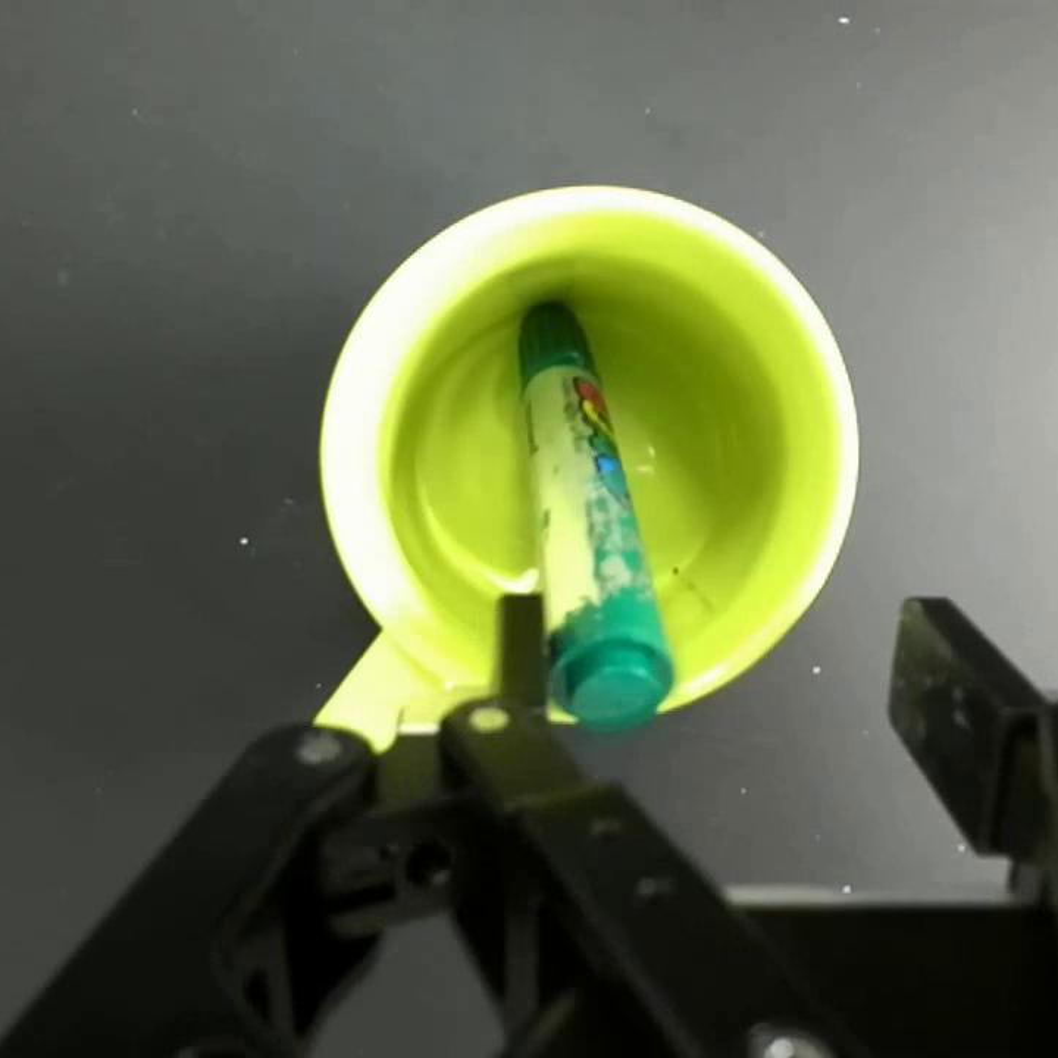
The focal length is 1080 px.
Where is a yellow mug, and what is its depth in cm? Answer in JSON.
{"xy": [700, 318], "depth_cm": 19.9}
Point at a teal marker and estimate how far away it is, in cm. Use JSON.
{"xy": [609, 656], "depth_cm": 15.6}
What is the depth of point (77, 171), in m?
0.263
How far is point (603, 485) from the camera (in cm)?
18.9
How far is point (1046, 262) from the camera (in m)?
0.267
